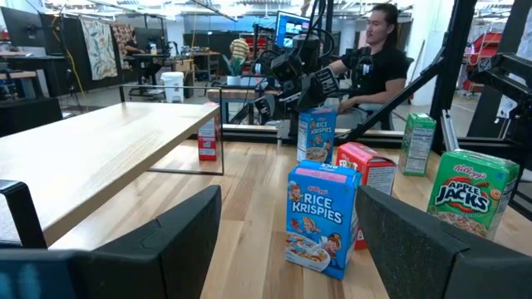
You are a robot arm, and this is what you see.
Query: What distance is the blue box at pixel (322, 219) from the robot's fingertips? (Unit: cm)
Result: About 19.8 cm.
Query: How much do the fingers need to go left or right to get in line with the green cereal box at pixel (475, 181)? (Unit: cm)
Result: My estimate is 24.9 cm to the right.
